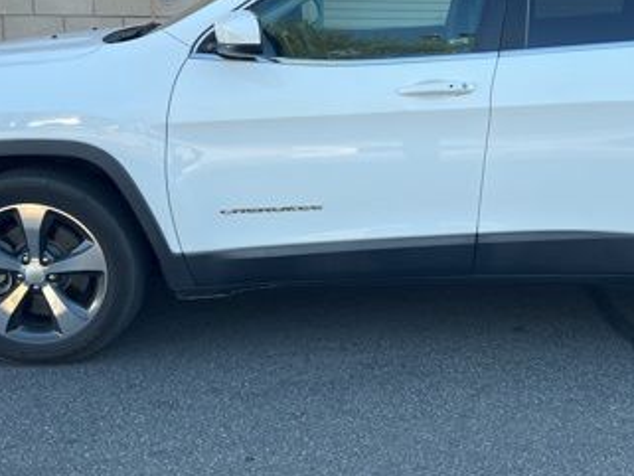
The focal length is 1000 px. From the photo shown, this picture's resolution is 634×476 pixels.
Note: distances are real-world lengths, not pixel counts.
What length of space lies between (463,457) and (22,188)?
198 centimetres

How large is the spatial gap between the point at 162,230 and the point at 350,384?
96 centimetres

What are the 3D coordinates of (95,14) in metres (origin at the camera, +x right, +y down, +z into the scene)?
(-1.83, -1.86, 8.48)

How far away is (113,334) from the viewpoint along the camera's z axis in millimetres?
4214

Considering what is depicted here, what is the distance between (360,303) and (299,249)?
0.99 meters

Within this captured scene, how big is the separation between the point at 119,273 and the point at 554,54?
1.93 metres

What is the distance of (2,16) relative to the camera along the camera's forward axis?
8.34 m

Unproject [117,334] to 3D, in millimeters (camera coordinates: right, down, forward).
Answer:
(-808, 392, 4244)

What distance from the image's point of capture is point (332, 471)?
335cm

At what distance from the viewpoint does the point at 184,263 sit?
4059mm

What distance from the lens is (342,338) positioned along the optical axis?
176 inches

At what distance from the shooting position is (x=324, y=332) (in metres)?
4.55

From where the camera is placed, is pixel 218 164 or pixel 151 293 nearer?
pixel 218 164

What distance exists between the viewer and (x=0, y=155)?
13.1ft

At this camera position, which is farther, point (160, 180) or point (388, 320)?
point (388, 320)

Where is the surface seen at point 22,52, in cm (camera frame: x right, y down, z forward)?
(-119, -76, 421)

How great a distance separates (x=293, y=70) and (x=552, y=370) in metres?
1.61

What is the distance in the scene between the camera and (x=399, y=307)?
4.85 meters

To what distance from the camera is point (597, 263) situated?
401 cm

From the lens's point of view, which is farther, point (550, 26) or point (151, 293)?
point (151, 293)

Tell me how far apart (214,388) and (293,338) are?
57 centimetres
